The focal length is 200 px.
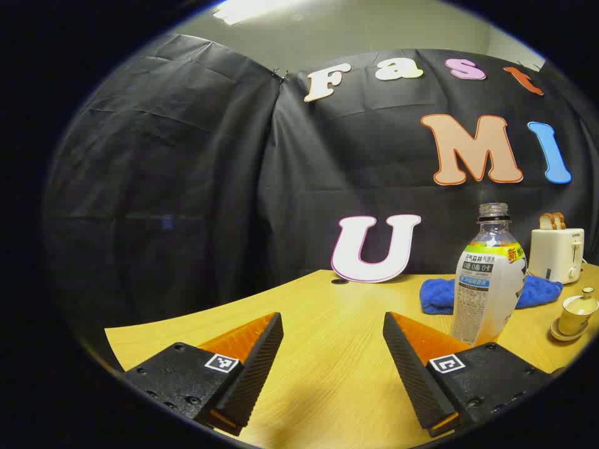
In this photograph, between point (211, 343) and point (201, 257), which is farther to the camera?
point (201, 257)

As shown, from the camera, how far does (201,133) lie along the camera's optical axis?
2.330 feet

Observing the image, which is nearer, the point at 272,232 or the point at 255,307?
the point at 255,307

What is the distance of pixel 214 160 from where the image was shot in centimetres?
77.1

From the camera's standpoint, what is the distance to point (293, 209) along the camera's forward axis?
942mm

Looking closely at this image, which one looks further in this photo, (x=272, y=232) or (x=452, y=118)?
(x=272, y=232)

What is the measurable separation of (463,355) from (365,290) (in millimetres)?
516

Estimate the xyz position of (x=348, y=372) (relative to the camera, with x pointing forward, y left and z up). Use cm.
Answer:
(17.6, -4.8, -20.7)

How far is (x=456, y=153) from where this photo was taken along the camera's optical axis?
0.522 metres

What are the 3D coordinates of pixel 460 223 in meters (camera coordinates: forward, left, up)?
(0.565, -0.587, 0.007)

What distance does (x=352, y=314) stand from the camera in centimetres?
36.5

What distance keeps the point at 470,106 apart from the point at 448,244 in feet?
2.250

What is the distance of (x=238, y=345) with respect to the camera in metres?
0.090

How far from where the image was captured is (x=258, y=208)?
946 millimetres

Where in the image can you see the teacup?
(577, 313)

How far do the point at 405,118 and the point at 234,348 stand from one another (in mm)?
928

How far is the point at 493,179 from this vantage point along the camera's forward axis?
1.473ft

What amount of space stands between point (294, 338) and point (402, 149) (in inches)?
31.52

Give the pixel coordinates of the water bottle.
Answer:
[488,280]
